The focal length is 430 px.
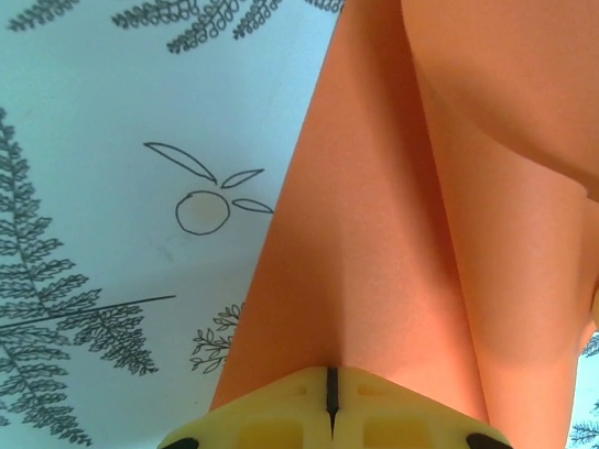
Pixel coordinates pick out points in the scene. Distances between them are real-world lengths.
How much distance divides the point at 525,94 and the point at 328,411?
0.223ft

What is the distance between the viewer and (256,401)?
0.247 feet

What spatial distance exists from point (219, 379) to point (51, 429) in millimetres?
31

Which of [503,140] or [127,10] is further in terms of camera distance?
[503,140]

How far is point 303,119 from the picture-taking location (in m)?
0.071

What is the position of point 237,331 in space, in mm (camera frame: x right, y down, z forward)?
(-12, 21, 82)

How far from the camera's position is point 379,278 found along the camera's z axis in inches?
3.33

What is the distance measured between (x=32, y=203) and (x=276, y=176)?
0.037 meters

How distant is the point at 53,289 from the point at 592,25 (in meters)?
0.106

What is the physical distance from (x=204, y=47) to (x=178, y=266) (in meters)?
0.035

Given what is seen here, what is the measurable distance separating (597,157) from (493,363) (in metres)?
0.050

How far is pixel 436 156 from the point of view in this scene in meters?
0.076

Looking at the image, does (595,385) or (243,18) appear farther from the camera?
(595,385)

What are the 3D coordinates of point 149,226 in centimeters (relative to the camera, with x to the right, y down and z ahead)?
(-2.4, 0.0, 7.1)

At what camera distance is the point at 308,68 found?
0.223 ft

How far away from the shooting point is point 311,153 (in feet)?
0.239

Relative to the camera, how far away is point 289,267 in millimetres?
80

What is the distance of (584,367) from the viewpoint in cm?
11.8

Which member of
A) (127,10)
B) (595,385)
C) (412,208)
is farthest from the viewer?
(595,385)

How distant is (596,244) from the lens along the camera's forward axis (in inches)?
3.54

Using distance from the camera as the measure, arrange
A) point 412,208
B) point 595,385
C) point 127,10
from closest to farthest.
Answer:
point 127,10 → point 412,208 → point 595,385

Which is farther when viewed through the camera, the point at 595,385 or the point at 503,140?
the point at 595,385

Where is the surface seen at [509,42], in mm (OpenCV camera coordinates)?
(37, -33, 74)
